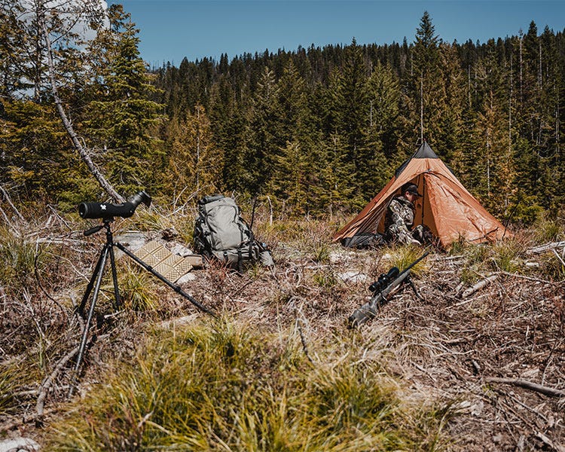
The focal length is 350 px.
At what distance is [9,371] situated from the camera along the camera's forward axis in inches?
103

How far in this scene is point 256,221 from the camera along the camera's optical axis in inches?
311

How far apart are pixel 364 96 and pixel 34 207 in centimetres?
3171

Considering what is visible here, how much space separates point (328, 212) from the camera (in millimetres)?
21844

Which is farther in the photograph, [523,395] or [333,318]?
[333,318]

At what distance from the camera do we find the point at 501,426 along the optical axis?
235 centimetres

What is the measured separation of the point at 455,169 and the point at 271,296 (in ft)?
76.4

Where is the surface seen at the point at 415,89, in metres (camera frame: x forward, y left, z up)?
(28.62, -10.96, 11.27)

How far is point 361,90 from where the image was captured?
33.8 meters

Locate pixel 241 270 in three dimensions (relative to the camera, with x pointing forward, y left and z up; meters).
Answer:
(4.93, 0.58, -0.64)

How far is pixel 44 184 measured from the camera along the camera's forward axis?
13.3 meters

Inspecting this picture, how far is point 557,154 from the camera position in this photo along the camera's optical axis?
27812 millimetres

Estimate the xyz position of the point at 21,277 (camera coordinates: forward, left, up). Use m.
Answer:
(3.91, 2.94, -0.58)

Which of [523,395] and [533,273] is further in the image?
[533,273]

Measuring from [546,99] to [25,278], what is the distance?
4633 centimetres

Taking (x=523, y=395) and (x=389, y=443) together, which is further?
(x=523, y=395)

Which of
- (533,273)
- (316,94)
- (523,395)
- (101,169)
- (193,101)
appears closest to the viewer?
(523,395)

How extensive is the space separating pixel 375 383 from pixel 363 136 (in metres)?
31.1

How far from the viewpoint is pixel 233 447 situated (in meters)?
1.80

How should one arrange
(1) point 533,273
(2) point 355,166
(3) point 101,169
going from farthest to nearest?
1. (2) point 355,166
2. (3) point 101,169
3. (1) point 533,273

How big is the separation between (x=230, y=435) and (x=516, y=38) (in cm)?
6220

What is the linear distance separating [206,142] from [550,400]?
27.7 metres

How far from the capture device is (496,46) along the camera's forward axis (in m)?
66.4
